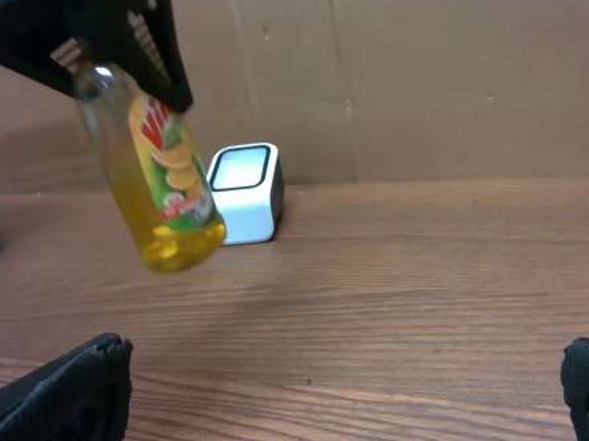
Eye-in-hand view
- The yellow bottle at x=140, y=135 sits on which side of the fingers, left or right?
- Left.
- How far into the scene is the yellow bottle at x=140, y=135, counting from the camera? Roughly is fine.
- Approximately 0.24 m.
